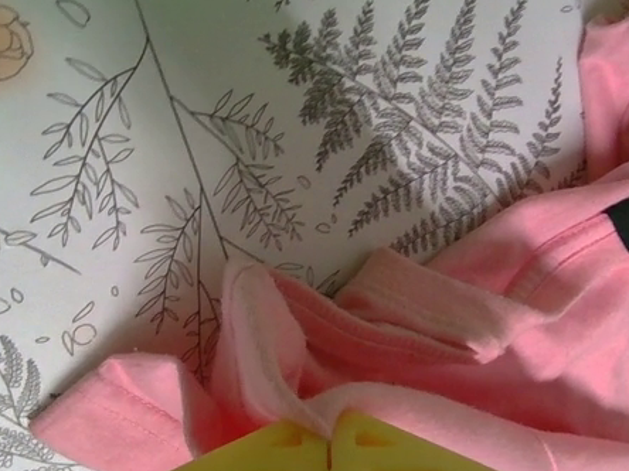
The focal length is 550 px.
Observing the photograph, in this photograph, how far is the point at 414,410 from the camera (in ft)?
0.563

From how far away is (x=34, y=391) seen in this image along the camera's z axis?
5.62 inches

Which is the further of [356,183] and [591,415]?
[591,415]

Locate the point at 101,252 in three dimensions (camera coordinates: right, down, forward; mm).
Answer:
(-54, 4, 138)

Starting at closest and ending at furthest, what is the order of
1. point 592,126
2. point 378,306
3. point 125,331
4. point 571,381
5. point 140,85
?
point 140,85 < point 125,331 < point 378,306 < point 592,126 < point 571,381

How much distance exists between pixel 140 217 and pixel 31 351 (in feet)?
0.143

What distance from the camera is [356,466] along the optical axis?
72mm

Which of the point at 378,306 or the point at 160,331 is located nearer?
the point at 160,331

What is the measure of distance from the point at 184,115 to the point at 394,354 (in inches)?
3.92

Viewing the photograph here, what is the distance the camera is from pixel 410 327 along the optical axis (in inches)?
7.02

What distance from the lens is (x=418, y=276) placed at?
17.8 cm

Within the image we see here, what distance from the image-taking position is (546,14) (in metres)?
0.180

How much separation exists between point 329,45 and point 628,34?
112mm

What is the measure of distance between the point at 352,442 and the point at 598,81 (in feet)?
0.581

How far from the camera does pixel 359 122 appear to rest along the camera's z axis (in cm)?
16.1

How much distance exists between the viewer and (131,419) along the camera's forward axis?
15.4 centimetres

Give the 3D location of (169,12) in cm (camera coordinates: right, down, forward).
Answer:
(-3.3, -5.1, 12.6)
